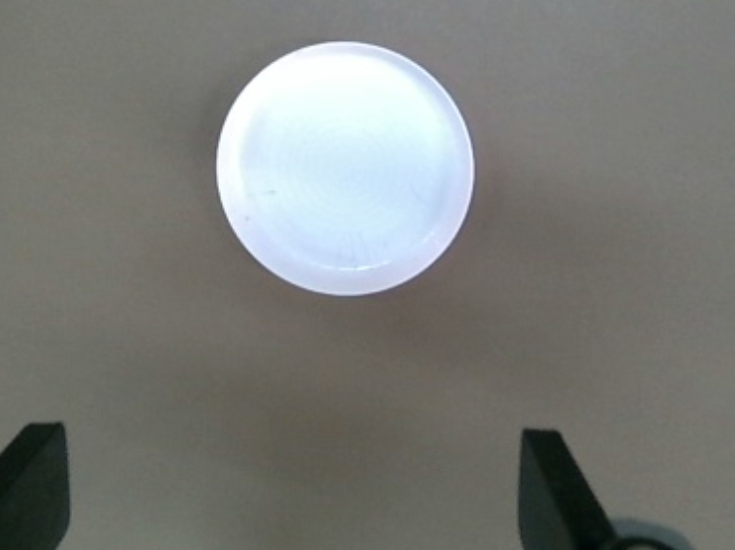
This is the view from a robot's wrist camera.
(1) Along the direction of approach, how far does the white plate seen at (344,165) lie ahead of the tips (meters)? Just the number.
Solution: 0.402
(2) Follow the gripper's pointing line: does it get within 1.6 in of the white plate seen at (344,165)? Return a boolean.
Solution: True
